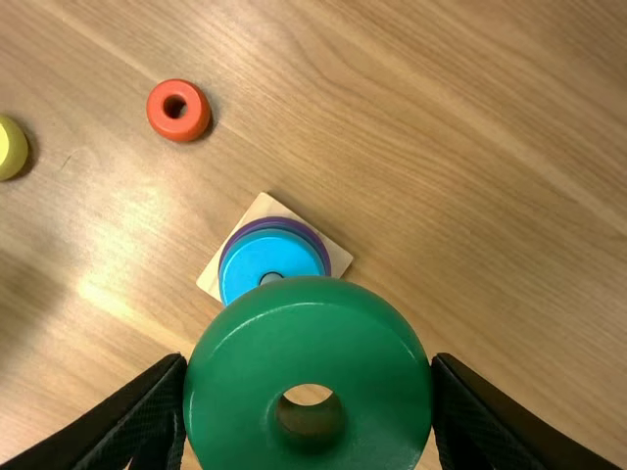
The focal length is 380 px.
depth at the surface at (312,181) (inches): 11.6
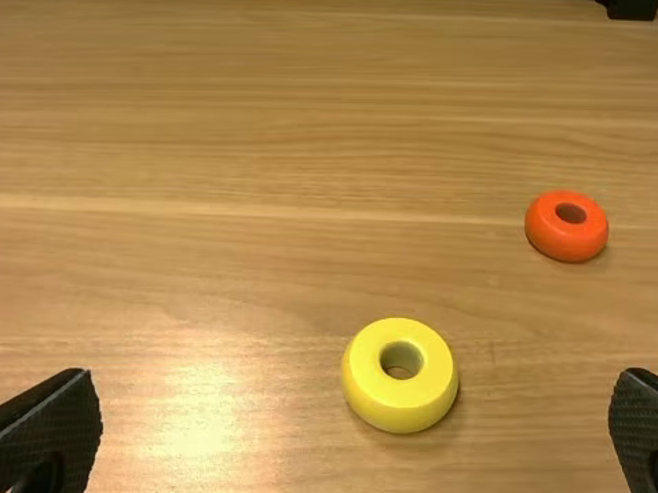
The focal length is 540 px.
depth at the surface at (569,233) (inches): 10.9
